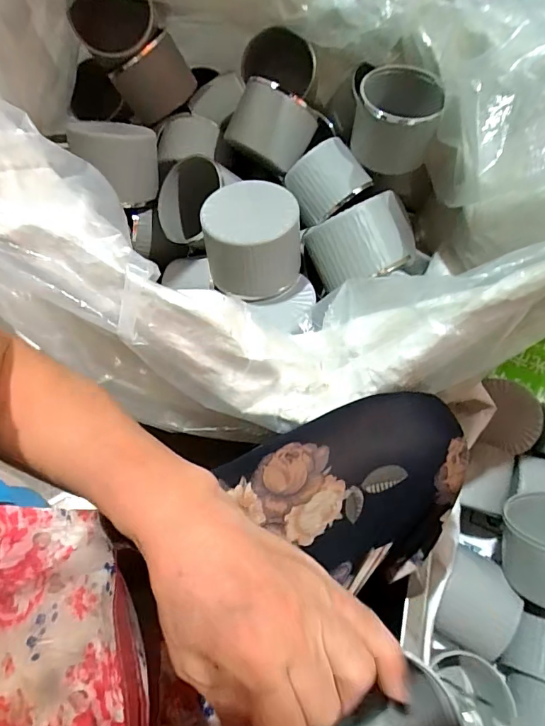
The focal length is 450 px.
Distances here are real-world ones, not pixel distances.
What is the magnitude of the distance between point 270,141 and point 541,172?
1.218ft

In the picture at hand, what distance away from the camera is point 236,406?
15.98 inches

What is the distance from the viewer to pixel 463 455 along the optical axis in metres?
0.34

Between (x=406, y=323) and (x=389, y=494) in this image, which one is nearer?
(x=389, y=494)

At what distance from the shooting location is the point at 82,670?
0.668 ft

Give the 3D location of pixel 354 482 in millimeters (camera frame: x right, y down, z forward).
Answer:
(61, 88, 332)

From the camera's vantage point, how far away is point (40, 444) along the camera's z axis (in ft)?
0.90

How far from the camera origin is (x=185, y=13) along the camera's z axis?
0.63 metres

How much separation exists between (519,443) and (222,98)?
2.096 ft

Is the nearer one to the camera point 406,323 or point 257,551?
point 257,551

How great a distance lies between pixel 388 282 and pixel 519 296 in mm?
120

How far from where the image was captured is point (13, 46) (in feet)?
1.48

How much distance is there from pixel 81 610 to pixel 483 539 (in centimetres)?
57.4

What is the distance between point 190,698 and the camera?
30.6 centimetres

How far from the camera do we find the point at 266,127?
2.010ft

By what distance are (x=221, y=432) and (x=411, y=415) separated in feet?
0.64

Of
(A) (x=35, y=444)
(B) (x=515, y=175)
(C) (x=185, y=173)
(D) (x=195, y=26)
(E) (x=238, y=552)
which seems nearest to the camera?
(E) (x=238, y=552)

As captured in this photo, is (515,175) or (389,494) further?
(515,175)

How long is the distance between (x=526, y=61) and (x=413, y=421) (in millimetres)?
381

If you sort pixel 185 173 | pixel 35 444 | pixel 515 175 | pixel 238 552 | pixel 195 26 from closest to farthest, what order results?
pixel 238 552
pixel 35 444
pixel 515 175
pixel 185 173
pixel 195 26

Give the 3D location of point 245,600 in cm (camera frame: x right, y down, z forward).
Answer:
(-1.2, 10.5, 19.8)

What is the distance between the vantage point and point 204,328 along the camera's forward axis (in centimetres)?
36.5

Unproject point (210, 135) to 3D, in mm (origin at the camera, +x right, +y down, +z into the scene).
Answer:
(-86, -317, 624)
